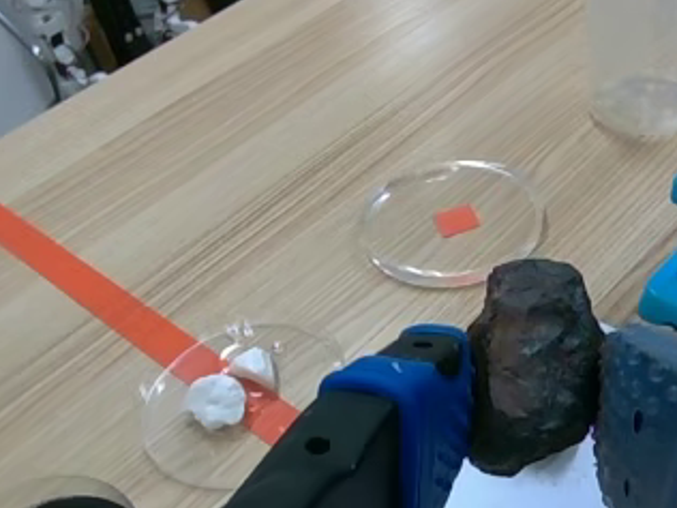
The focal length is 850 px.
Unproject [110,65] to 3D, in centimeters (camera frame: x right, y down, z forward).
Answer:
(-47.0, -38.8, 188.7)

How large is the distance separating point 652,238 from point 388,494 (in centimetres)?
30.7

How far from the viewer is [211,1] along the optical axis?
2208 mm

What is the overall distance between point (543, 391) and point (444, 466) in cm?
2.0

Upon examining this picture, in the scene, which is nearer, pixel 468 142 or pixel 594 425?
pixel 594 425

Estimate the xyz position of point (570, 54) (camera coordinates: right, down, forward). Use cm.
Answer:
(14.2, -12.1, 51.8)

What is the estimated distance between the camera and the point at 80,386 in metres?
0.377

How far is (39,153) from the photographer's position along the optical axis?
534 millimetres

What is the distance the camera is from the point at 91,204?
48.2cm

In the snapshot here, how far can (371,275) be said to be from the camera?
1.305 feet

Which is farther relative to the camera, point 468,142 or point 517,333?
point 468,142

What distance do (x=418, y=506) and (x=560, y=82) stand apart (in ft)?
1.374

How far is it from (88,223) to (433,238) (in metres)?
0.188

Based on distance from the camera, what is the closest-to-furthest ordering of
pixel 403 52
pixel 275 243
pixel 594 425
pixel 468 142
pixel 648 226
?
pixel 594 425 < pixel 648 226 < pixel 275 243 < pixel 468 142 < pixel 403 52

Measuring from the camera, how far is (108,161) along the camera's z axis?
514 mm

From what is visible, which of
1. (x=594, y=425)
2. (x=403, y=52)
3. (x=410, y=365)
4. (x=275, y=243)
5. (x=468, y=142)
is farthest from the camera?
(x=403, y=52)

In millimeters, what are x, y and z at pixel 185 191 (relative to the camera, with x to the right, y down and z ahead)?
(-81, -32, 476)

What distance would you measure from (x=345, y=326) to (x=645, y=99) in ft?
0.639

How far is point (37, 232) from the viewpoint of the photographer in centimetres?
47.1

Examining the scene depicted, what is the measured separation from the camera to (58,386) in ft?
1.247

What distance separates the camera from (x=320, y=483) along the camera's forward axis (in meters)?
0.092

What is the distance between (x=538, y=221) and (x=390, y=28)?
0.230 meters

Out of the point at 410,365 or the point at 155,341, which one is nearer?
the point at 410,365
